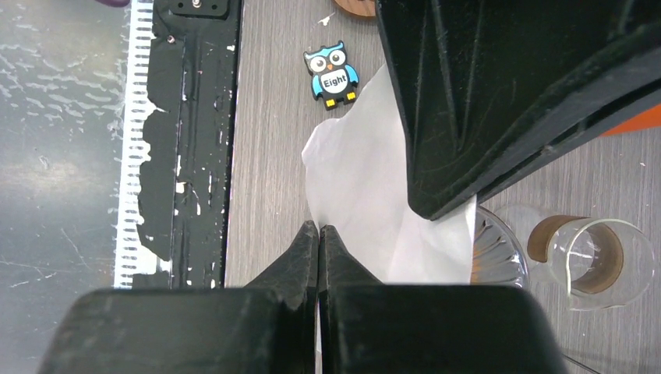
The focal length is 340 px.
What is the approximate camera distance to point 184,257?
0.403 metres

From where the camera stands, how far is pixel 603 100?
6.3cm

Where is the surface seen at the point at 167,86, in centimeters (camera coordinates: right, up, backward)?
(-18.9, 12.5, -40.1)

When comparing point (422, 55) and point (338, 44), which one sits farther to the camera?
point (338, 44)

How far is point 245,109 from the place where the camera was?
1.324 ft

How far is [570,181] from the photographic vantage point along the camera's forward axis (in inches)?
15.81

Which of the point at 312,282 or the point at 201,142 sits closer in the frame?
the point at 312,282

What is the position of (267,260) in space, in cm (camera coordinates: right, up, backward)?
(-7.0, -8.3, -40.4)

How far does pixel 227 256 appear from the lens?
0.405 m

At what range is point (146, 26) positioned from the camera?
40.1 centimetres

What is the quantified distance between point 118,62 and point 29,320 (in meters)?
0.329

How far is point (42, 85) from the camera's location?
0.401m

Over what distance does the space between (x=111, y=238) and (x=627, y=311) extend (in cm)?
62.6

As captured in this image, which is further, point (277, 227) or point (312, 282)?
point (277, 227)

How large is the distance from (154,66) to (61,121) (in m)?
0.130

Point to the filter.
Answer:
[354,183]

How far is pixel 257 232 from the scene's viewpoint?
0.404 meters

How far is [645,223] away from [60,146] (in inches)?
27.94
